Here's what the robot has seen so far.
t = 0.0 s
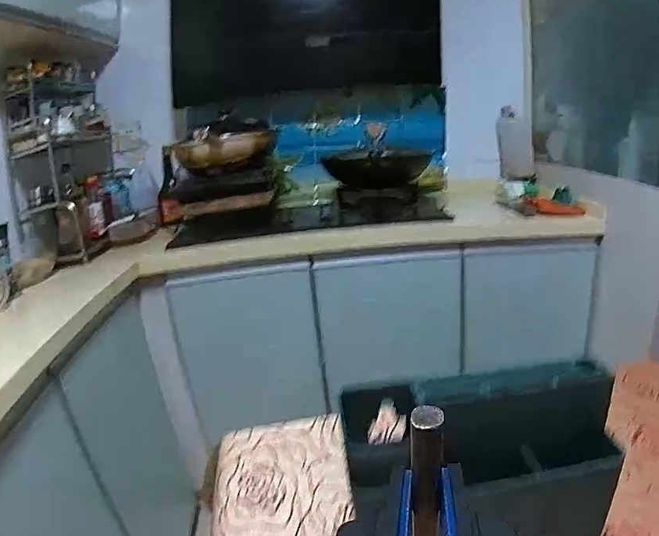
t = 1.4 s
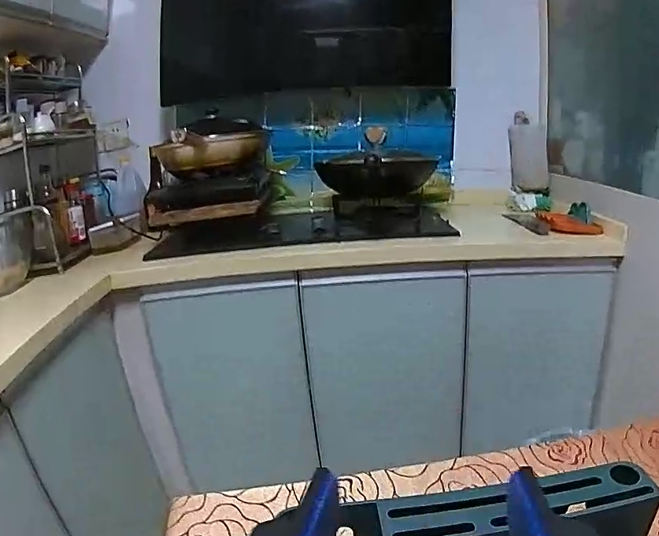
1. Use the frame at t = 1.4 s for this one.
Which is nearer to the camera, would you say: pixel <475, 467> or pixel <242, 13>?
pixel <475, 467>
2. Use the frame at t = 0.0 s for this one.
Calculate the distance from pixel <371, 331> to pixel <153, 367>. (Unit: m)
0.58 meters
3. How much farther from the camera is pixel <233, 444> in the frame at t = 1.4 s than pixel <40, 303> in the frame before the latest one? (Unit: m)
0.22 meters
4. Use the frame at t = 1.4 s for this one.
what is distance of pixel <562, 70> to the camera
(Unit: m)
1.29 meters
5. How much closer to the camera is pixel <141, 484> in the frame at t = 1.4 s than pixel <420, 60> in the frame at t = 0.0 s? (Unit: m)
0.40 meters
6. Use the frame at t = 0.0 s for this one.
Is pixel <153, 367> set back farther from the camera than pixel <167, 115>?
nope
